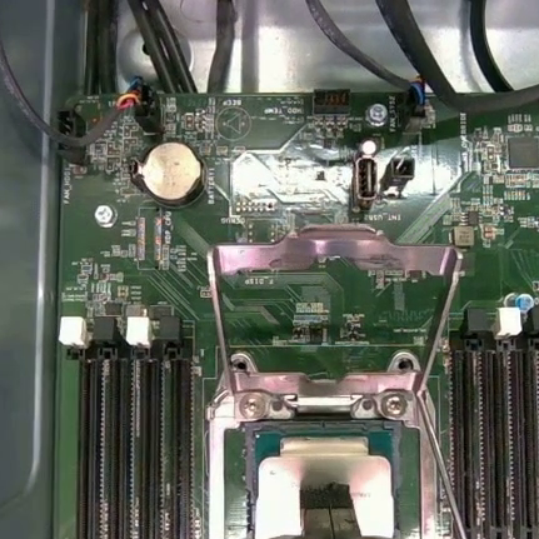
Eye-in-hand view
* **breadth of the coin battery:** 2.3 cm
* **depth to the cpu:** 15.9 cm
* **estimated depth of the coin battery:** 16.7 cm
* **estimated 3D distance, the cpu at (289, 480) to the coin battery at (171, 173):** 10.8 cm
